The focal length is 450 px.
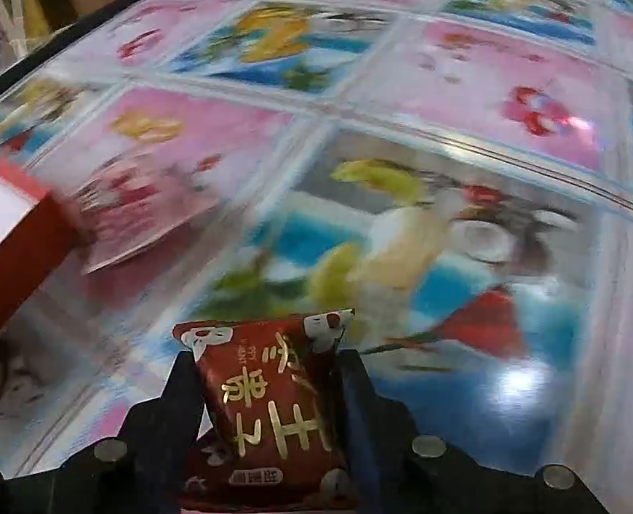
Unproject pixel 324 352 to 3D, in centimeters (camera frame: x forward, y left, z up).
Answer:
(11.9, -0.2, -2.6)

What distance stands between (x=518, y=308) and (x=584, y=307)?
26 millimetres

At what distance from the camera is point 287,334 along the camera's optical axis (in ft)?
0.380

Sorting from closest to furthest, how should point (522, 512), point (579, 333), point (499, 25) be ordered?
point (522, 512) → point (579, 333) → point (499, 25)

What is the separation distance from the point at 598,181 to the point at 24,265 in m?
0.245

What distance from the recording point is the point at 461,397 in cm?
12.3

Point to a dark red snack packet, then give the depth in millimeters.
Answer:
(271,408), 102 millimeters

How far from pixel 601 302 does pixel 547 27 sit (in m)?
0.242

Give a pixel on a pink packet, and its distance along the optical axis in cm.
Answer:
(137, 207), 15.4 cm

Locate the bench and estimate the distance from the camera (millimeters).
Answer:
[617,331], 128 millimeters

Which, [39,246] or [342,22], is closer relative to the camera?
[39,246]

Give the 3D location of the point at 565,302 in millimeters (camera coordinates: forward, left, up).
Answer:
(137, -86, -16)

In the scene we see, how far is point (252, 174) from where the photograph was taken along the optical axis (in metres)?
0.190

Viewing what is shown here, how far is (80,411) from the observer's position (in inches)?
4.96

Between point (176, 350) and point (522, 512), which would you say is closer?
point (522, 512)

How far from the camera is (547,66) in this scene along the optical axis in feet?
0.770

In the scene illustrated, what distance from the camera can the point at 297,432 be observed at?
9.9cm

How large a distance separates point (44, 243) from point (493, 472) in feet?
0.563

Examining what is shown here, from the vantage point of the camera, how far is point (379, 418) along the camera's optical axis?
0.093 m

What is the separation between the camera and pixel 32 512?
59 mm
